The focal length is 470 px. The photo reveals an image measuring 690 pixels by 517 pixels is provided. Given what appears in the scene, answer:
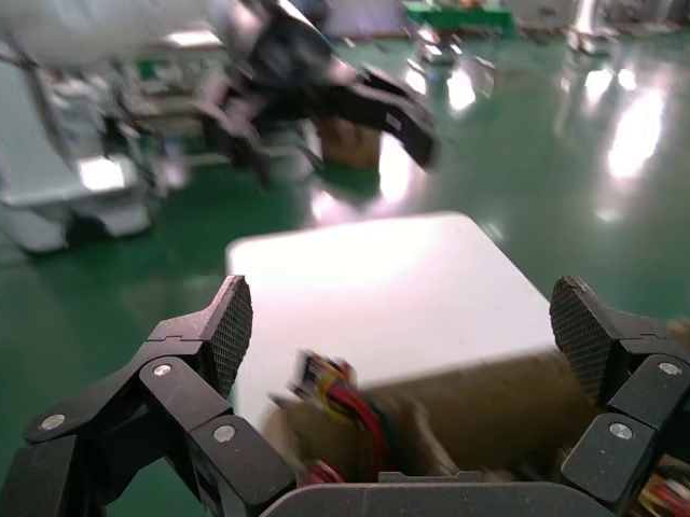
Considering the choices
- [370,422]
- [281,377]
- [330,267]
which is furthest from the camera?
[330,267]

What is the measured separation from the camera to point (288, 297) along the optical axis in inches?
34.11

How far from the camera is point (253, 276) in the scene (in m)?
0.92

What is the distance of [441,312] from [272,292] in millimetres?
312

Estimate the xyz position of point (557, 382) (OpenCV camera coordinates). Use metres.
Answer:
(0.185, 0.108, 0.398)

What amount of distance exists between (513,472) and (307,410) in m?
0.23

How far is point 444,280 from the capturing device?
0.90m

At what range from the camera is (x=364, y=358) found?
2.419 ft

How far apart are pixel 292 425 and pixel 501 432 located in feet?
0.63

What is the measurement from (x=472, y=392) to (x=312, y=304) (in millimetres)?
496

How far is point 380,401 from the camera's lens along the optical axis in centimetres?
36.2

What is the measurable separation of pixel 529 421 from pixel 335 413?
7.41 inches

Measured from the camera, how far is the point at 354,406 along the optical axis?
0.35 metres

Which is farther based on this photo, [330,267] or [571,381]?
[330,267]

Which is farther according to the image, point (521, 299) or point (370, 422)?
point (521, 299)

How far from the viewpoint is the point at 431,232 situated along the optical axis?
1051 millimetres

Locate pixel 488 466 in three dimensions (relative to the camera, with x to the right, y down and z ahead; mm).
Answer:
(136, 197, 435)

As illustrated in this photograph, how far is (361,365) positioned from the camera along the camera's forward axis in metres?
0.72

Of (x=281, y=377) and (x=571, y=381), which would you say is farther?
(x=281, y=377)

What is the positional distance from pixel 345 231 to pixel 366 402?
0.73 m

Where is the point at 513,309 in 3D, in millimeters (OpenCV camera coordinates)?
(302, 92, 825)

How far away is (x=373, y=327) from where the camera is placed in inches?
31.26

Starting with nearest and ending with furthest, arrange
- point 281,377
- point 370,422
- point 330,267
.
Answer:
point 370,422
point 281,377
point 330,267
